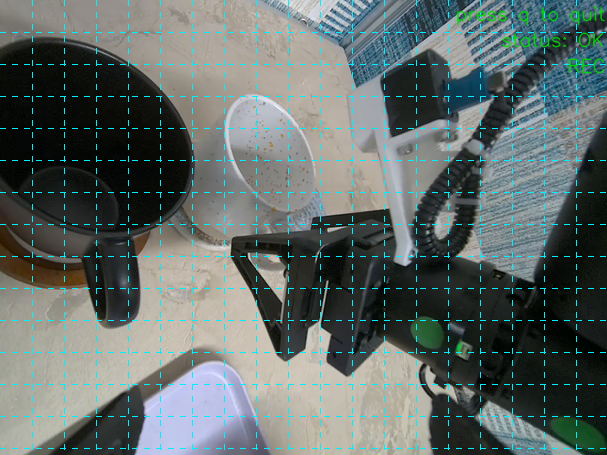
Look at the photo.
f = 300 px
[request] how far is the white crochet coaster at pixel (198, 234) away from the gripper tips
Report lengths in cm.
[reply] 20.2 cm.
